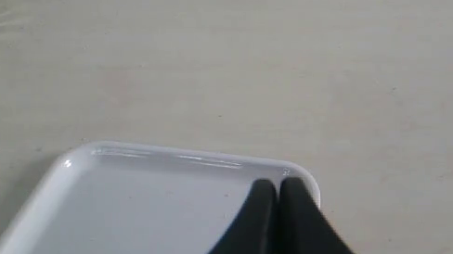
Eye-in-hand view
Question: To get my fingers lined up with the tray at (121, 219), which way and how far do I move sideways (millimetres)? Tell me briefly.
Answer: 106mm left.

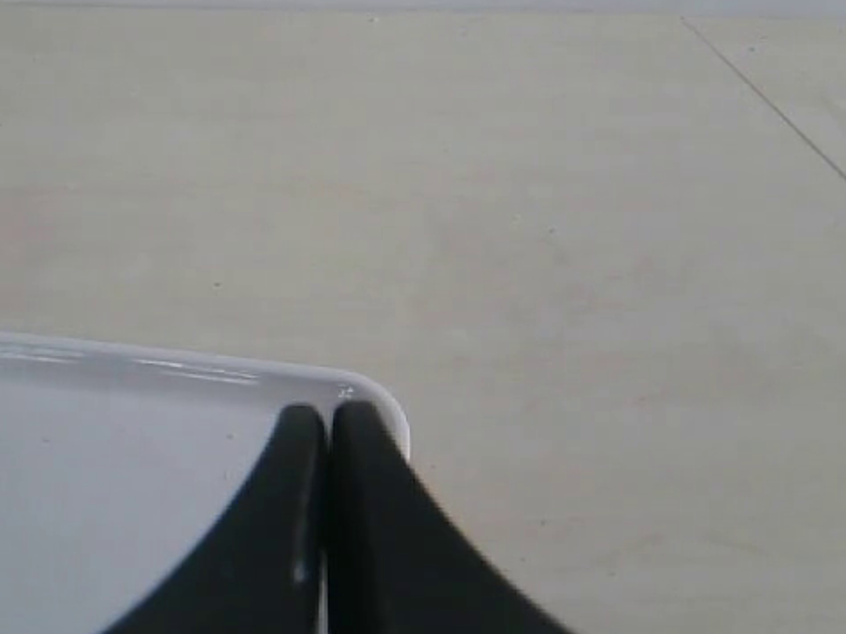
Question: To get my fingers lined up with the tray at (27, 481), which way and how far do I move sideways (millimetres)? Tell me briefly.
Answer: 106mm left.

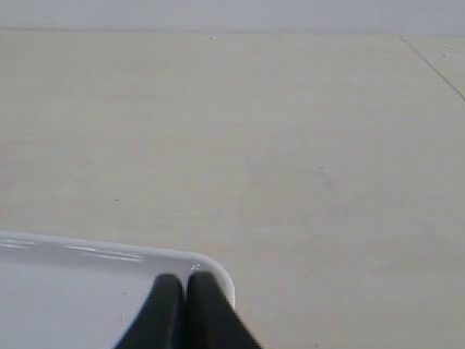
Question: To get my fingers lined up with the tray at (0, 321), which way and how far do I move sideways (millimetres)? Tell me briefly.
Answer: 106mm left.

